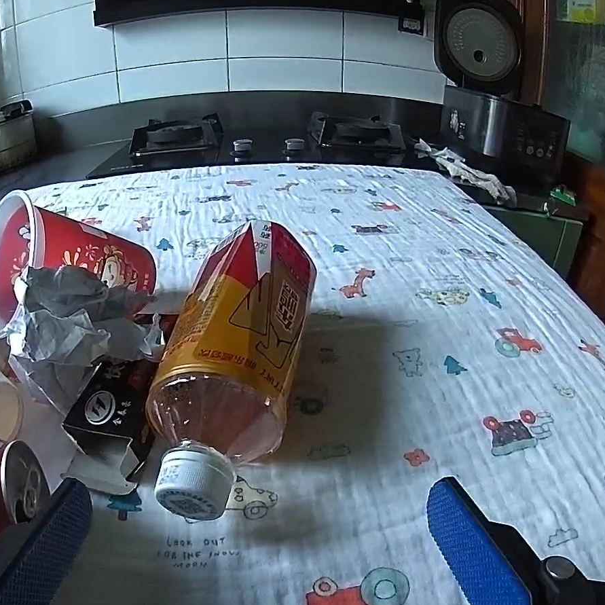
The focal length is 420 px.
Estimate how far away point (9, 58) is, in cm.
87.0
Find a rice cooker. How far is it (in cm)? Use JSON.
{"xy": [2, 136], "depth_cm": 87.1}
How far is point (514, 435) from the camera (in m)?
0.211
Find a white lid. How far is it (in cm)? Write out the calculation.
Position in the image: (194, 483)
Edges: (159, 473), (230, 493)
Size in pixels = sqrt((230 - 159)^2 + (493 - 473)^2) = 74 px
Physical size ≈ 2.9 cm
Depth = focal length * physical size / size in pixels = 420 * 2.9 / 74 = 16.5 cm
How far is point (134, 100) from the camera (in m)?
1.024
